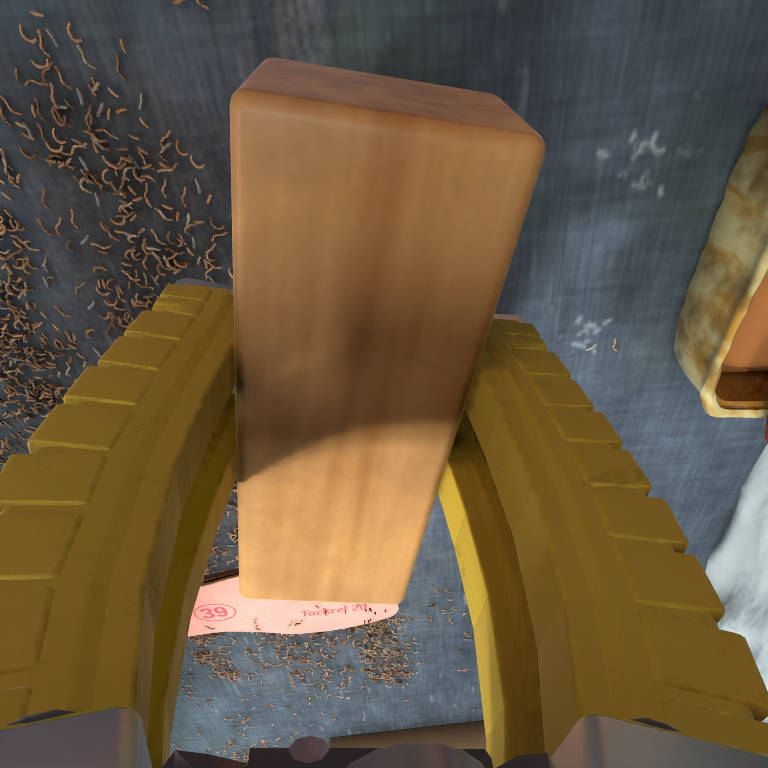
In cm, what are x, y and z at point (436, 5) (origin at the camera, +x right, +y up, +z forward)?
(1.9, 13.7, 19.6)

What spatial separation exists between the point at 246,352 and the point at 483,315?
49mm

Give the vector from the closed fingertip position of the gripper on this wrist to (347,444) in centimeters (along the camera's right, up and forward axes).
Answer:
(0.1, -1.6, -1.7)

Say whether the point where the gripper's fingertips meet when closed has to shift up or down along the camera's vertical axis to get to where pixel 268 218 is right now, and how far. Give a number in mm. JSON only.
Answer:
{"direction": "up", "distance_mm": 28}

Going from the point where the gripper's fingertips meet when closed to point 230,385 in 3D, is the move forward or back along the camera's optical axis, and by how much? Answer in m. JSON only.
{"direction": "back", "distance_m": 0.029}

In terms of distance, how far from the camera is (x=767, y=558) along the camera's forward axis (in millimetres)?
367

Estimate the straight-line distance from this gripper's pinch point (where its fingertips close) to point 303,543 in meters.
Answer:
0.048

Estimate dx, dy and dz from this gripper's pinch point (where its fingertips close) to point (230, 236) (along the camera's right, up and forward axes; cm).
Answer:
(-6.0, 6.6, 9.8)

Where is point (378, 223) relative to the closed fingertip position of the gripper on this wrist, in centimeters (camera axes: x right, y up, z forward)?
(0.9, 2.8, -5.0)

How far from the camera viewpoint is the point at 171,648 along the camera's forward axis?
90 millimetres

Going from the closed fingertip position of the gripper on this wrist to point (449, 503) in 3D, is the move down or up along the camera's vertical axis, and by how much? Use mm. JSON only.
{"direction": "down", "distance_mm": 31}

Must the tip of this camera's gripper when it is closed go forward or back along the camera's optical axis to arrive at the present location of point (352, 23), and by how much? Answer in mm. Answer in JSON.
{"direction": "forward", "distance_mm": 51}

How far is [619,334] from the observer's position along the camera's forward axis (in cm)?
28.6

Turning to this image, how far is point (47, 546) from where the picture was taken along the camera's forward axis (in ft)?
0.217

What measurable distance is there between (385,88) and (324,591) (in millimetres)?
139

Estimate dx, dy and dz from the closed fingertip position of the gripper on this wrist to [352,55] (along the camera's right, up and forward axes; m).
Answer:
(-0.002, 0.123, 0.058)

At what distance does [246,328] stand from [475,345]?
4.7 centimetres

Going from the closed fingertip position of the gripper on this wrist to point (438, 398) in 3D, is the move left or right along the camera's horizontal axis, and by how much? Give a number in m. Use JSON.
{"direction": "right", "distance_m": 0.022}

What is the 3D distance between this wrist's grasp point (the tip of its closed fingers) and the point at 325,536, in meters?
0.045

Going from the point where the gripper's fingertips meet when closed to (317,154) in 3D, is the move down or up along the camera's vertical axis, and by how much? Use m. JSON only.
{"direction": "up", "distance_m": 0.037}
